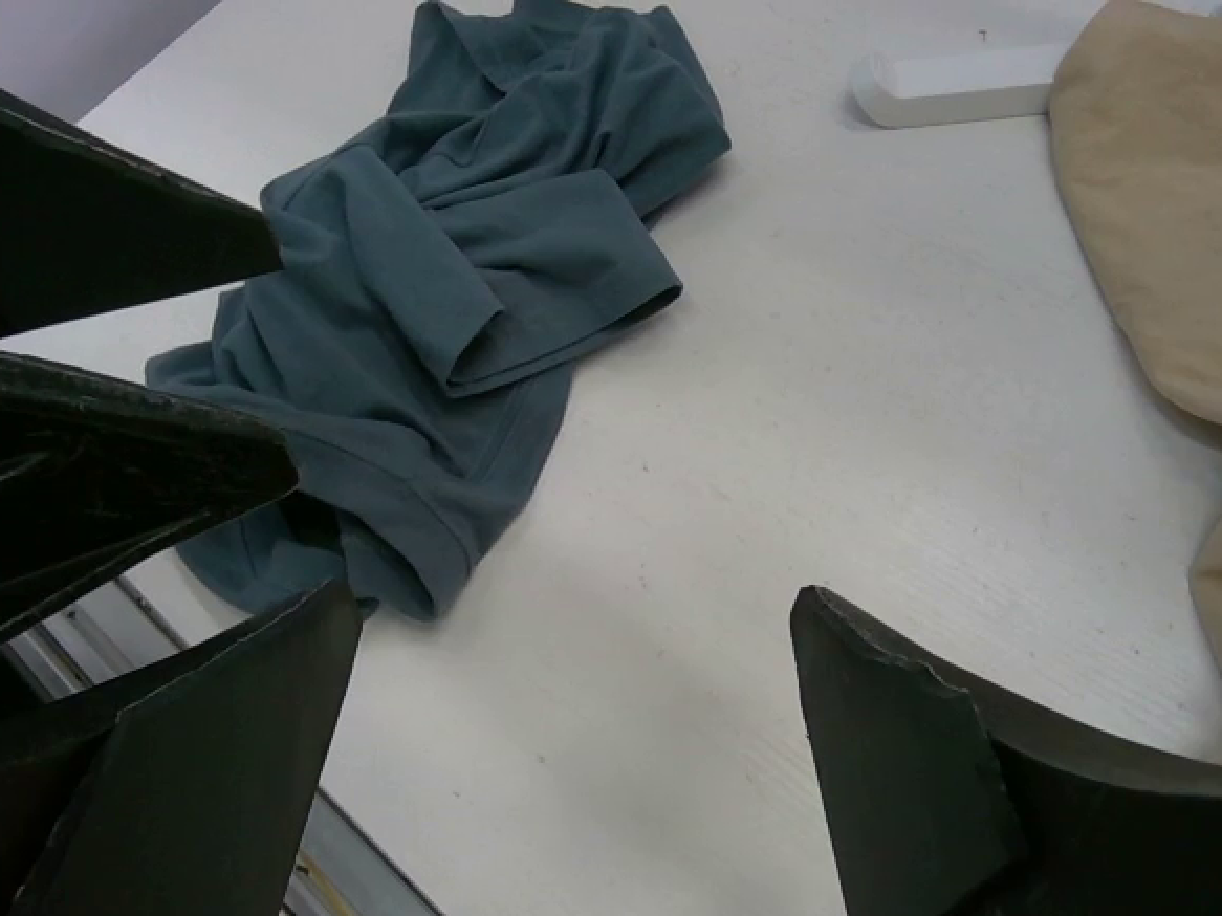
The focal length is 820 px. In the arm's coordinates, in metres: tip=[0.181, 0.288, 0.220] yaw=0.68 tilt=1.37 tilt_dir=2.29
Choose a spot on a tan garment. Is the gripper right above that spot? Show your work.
Tan garment: at (1162, 114)
Where the gripper would land: (690, 788)
Gap right in the image ≈ 0.246 m
Gap up in the image ≈ 0.306 m
Image right, in the arm's axes = (cos(yaw), sin(yaw)) = (cos(0.68), sin(0.68)) = (0.778, 0.629)
Image up, in the arm's axes = (-sin(yaw), cos(yaw)) = (-0.629, 0.778)
Move = gap right · image right + gap up · image up = 0.246 · (0.778, 0.629) + 0.306 · (-0.629, 0.778) = (-0.001, 0.393) m
Target = tip + move = (0.181, 0.288) + (-0.001, 0.393) = (0.180, 0.681) m
Distance to move = √((-0.001)² + 0.393²) = 0.393 m
Lined up (within 0.02 m)? 0.393 ≥ 0.02, so no
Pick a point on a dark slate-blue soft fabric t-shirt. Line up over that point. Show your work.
Dark slate-blue soft fabric t-shirt: at (468, 246)
Where the gripper would land: (690, 788)
Gap right in the image ≈ -0.092 m
Gap up in the image ≈ 0.247 m
Image right, in the arm's axes = (cos(yaw), sin(yaw)) = (cos(0.68), sin(0.68)) = (0.778, 0.629)
Image up, in the arm's axes = (-sin(yaw), cos(yaw)) = (-0.629, 0.778)
Move = gap right · image right + gap up · image up = -0.092 · (0.778, 0.629) + 0.247 · (-0.629, 0.778) = (-0.227, 0.134) m
Target = tip + move = (0.181, 0.288) + (-0.227, 0.134) = (-0.046, 0.422) m
Distance to move = √((-0.227)² + 0.134²) = 0.264 m
Lined up before moving (within 0.02 m)? 0.264 ≥ 0.02, so no
